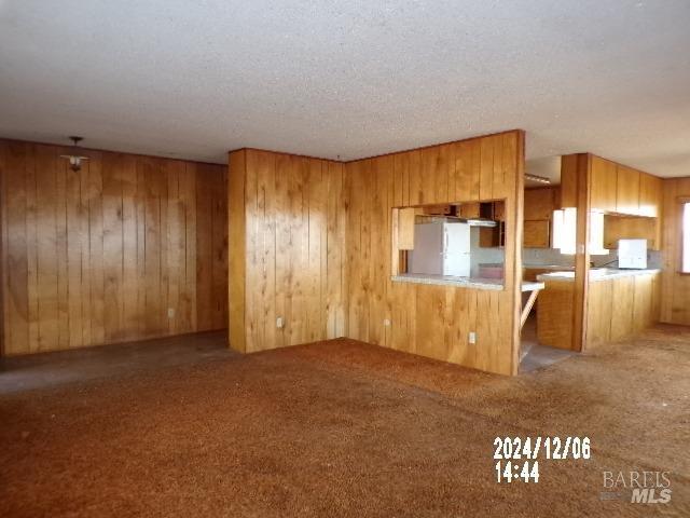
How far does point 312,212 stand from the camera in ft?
19.7

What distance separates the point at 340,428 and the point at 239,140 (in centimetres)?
328

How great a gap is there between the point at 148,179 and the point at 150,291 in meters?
1.52

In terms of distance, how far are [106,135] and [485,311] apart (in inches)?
174

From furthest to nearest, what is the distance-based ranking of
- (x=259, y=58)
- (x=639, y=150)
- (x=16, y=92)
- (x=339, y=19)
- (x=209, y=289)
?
1. (x=209, y=289)
2. (x=639, y=150)
3. (x=16, y=92)
4. (x=259, y=58)
5. (x=339, y=19)

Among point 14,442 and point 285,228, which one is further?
point 285,228

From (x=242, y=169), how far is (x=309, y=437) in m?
3.38

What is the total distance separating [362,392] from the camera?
4.05 metres

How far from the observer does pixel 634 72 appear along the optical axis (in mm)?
2920

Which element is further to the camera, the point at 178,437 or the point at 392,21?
the point at 178,437

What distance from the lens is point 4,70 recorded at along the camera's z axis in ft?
9.77

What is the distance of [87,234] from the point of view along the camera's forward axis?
5711 mm

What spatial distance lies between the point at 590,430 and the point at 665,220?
6072mm

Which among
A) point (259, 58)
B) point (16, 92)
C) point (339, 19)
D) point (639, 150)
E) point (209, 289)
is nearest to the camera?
point (339, 19)

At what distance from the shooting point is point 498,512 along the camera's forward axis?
2.26m

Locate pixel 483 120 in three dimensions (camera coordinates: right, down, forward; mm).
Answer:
(1248, -1248, 4125)

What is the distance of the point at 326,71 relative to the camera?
296cm

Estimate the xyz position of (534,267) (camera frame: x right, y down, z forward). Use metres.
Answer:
(3.46, 0.15, 8.37)

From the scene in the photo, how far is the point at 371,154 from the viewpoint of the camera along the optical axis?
5820 mm

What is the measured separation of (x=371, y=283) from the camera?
6.07 meters

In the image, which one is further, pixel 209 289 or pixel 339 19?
pixel 209 289

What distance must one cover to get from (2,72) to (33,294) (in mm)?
3175

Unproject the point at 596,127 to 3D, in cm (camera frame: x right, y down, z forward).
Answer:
(239, -124, 434)
